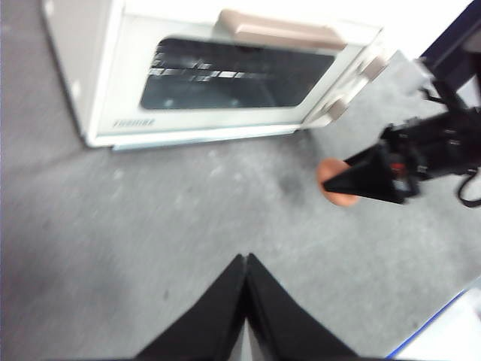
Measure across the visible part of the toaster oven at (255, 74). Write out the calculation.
Real size ≈ 37.1 cm
Opposite edges: (62, 74), (376, 74)
Size in pixels = 376 - 62 = 314 px
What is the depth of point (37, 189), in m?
0.32
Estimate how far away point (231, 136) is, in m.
0.45
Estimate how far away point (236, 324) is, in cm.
9.4
